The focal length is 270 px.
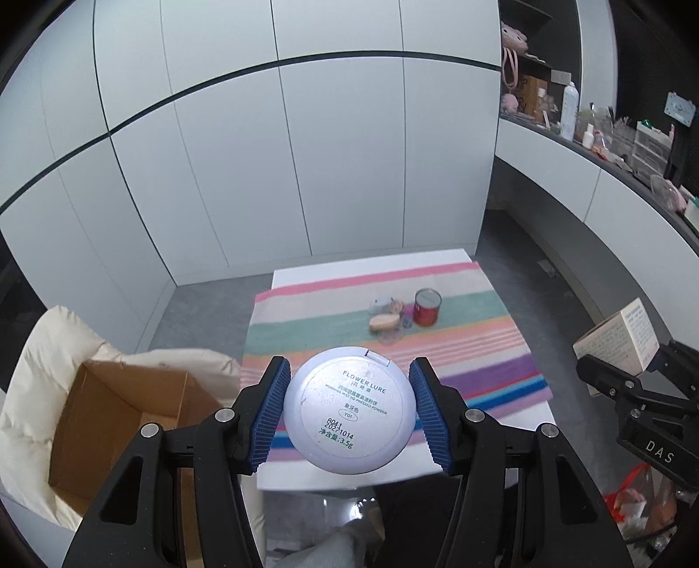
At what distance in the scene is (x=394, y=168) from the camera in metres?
1.051

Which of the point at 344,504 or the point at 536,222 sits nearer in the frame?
the point at 344,504

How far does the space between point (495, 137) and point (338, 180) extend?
0.755 metres

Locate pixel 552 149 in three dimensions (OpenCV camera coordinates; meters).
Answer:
(0.690, -0.492, 0.603)

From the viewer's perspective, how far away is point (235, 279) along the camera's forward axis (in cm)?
142.3

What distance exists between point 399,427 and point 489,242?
1.687 m

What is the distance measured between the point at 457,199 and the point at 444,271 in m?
0.702

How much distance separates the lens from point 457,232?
1.302 metres

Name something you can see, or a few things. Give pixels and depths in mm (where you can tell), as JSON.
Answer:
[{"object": "open cardboard box", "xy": [127, 420]}, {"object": "white table", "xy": [363, 261], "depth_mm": 716}, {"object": "red can", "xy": [427, 307], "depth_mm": 507}, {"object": "round powder compact", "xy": [348, 409], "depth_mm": 99}, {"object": "cream cushion", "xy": [53, 350]}, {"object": "striped cloth", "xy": [489, 350], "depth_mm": 488}]

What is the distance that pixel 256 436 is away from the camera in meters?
0.069

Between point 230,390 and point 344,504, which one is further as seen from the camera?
point 344,504

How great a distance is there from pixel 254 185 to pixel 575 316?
1.713 m

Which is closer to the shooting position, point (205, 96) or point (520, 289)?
point (205, 96)

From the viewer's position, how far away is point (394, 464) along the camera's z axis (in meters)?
0.359

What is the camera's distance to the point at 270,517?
2.032 ft

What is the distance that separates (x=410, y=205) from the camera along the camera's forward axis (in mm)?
1183

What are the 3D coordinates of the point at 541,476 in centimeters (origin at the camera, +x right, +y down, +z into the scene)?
(5.1, 4.8, 4.4)

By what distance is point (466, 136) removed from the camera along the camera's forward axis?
931mm
